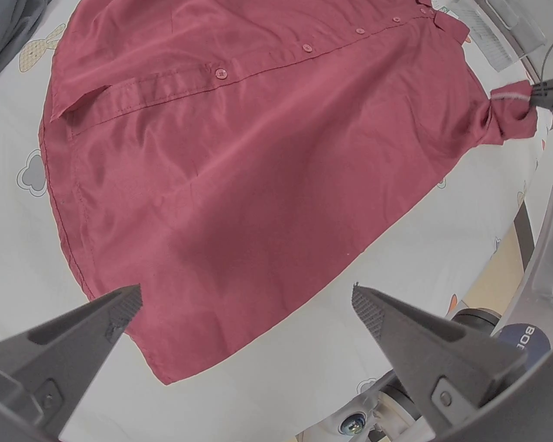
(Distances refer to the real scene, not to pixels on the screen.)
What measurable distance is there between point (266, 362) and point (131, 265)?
0.456 feet

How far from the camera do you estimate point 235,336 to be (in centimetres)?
17.0

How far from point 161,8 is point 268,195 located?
25.1 cm

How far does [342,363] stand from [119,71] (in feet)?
1.156

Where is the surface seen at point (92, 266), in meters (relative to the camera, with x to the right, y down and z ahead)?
(-0.150, 0.045, 0.150)

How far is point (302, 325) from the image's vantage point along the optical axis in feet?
0.632

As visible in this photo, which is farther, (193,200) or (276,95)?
(276,95)

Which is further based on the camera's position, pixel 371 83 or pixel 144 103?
pixel 371 83

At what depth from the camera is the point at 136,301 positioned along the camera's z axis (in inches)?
3.48

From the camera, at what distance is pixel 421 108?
23.0 centimetres

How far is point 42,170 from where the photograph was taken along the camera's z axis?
0.454 feet

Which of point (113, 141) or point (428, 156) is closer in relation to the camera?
point (113, 141)

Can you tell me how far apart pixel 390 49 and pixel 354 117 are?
0.427 feet

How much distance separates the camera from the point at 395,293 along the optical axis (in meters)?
0.217

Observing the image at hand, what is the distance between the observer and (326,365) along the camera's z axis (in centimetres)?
19.7

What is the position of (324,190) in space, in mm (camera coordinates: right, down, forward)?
(44, -26, 200)

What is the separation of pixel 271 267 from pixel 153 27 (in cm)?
27.3

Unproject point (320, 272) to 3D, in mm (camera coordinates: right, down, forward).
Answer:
(38, 44, 195)

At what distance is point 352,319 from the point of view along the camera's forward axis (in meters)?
0.204

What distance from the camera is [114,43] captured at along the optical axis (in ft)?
0.495

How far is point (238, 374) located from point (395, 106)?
307 millimetres
